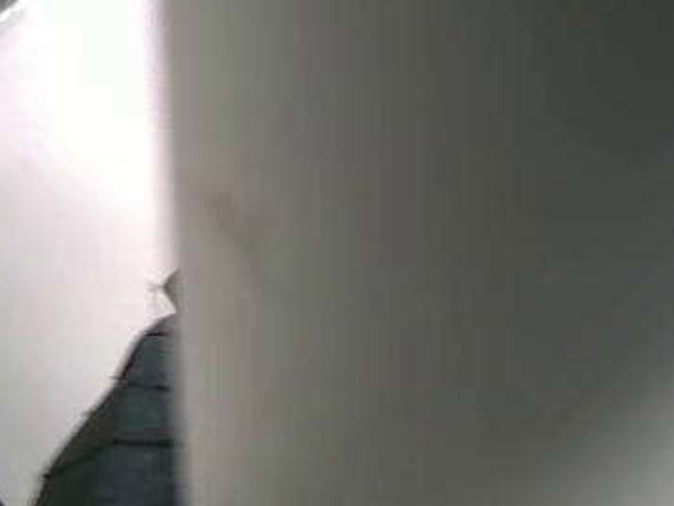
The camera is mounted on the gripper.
**The spot at pixel x=652, y=12 is how far from the camera in centimetres? Round it.**
4

**How far from the camera would you say the spot at pixel x=280, y=68 is in centimetres? Round it.**
5

**For this image, determine the depth of the spot at pixel x=452, y=363. Give it in centimetres. Round it.**
5

**Taking 4 cm as the threshold, is the spot at pixel x=340, y=497 beyond it from the camera?**
yes

**Between the spot at pixel x=280, y=68 and the spot at pixel x=652, y=12, how far is it in centimetres? Round it.**
2

**What depth does the camera see the spot at pixel x=642, y=401 at in centimetres? Round it.**
6

**How far from the camera would you say the spot at pixel x=320, y=8 is in centimetres? Round it.**
4

**How far back from the lens is the spot at pixel x=450, y=331 in centimetres? Round it.**
5

